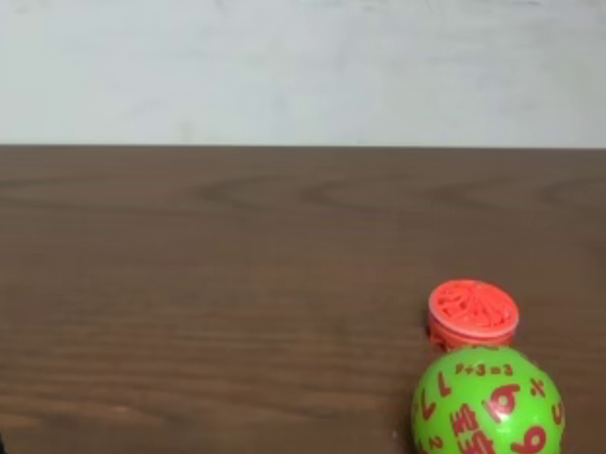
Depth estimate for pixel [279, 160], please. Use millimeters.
Depth: 592mm.
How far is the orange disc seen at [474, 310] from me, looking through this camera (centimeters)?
Roughly 36.6cm from the viewpoint.
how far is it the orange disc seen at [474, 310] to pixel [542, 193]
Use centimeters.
Roughly 22.6cm.
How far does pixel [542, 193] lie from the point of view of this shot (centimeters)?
The camera is 54.9cm from pixel [542, 193].
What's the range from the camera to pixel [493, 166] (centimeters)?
It's about 59.7cm away.
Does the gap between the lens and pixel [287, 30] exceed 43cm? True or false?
True.
